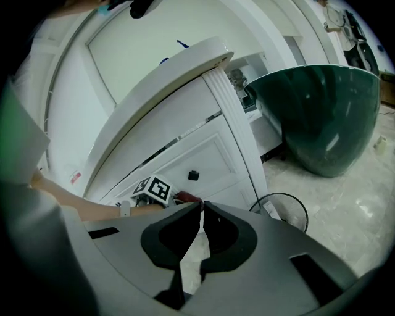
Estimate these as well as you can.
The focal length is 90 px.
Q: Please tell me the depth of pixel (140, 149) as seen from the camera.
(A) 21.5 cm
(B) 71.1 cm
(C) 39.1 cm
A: (A)
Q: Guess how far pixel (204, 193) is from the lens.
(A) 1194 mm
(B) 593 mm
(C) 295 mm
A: (C)
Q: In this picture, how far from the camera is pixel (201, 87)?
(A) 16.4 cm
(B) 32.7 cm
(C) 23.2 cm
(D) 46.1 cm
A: (A)
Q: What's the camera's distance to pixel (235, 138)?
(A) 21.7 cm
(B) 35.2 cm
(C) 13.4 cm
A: (A)
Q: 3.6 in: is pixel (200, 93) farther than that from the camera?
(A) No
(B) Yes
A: (B)
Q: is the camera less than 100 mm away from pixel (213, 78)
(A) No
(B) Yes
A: (A)
